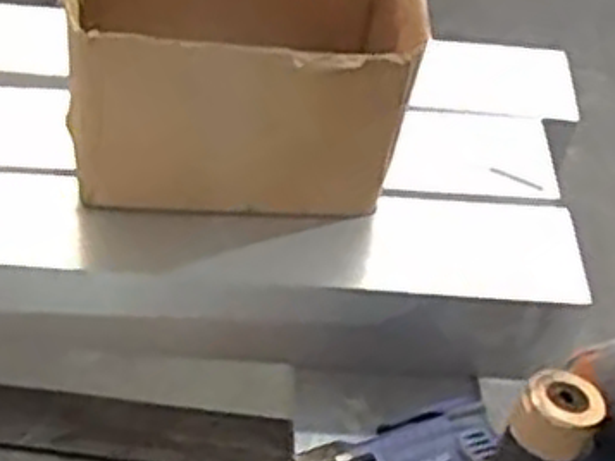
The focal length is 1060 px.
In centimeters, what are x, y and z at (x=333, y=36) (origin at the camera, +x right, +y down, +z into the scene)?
(1.8, -14.8, 82.8)

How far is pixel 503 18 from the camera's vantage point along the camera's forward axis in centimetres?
238.9

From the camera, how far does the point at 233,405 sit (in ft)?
2.889

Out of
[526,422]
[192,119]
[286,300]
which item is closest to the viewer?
[526,422]

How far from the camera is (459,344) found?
2.786ft

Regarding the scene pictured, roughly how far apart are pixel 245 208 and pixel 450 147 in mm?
192

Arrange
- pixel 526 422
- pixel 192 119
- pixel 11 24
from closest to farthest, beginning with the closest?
pixel 526 422
pixel 192 119
pixel 11 24

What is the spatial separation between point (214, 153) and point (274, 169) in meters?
0.046

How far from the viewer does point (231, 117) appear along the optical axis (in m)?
0.730

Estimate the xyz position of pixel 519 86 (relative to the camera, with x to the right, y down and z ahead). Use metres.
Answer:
(0.178, -0.122, 0.944)

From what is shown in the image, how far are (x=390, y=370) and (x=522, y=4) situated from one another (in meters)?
1.711

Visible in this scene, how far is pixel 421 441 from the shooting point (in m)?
0.749

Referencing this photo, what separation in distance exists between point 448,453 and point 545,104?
344mm

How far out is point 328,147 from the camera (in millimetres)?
763

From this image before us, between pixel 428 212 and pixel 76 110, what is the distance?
0.286m

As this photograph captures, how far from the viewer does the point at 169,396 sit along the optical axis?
0.871m

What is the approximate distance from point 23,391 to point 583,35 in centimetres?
181.9

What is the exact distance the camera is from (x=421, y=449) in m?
0.745

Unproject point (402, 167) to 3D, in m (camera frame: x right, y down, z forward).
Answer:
(0.075, -0.051, 0.883)

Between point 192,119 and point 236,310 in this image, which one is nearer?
point 192,119

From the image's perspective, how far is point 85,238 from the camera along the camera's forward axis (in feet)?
2.605

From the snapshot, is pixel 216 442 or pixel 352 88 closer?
pixel 352 88
